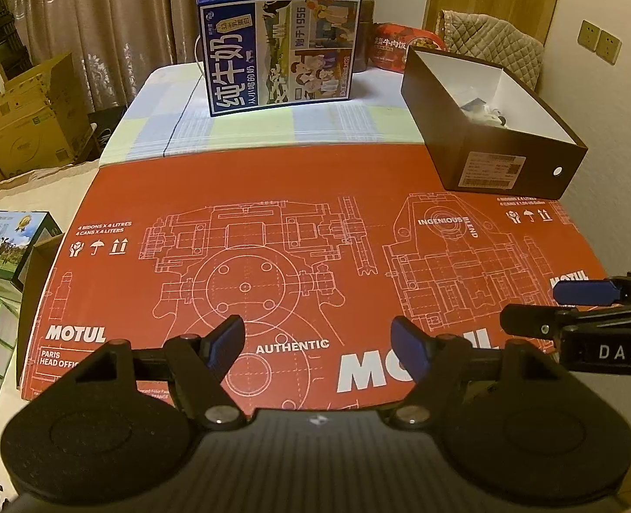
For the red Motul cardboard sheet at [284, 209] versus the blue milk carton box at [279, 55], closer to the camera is the red Motul cardboard sheet.
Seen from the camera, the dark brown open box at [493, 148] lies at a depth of 380 mm.
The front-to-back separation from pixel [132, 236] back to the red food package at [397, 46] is 308 mm.
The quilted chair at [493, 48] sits 717 mm from the camera.
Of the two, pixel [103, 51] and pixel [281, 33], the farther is pixel [103, 51].
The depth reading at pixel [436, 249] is 377 mm.
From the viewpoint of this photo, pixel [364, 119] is 559 mm away.
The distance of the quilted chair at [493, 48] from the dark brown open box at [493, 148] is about 649 mm.
